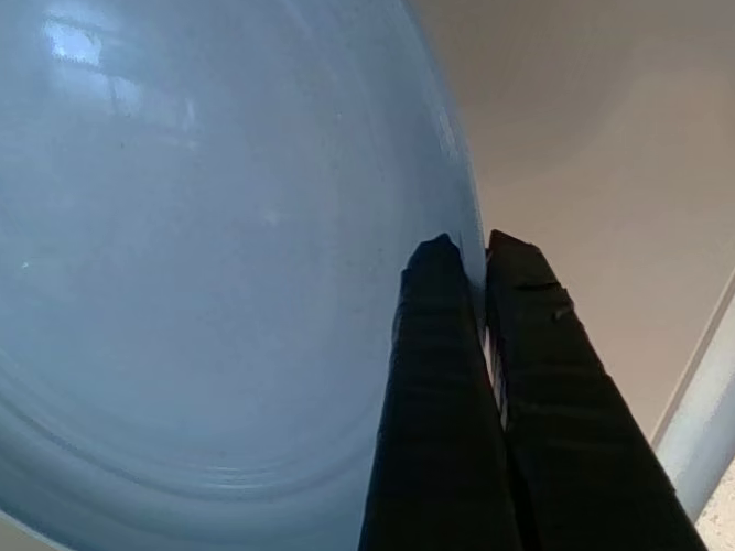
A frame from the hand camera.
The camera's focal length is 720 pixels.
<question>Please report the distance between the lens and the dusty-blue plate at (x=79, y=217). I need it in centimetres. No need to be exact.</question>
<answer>19 centimetres</answer>
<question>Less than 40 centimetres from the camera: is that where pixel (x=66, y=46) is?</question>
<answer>yes</answer>
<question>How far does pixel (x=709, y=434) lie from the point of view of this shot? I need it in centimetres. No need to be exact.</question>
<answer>28 centimetres</answer>
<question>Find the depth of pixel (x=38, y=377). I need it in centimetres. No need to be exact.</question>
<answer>21 centimetres</answer>
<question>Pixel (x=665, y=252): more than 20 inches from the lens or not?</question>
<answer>no</answer>
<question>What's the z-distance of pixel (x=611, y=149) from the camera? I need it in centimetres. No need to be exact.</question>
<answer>28 centimetres</answer>
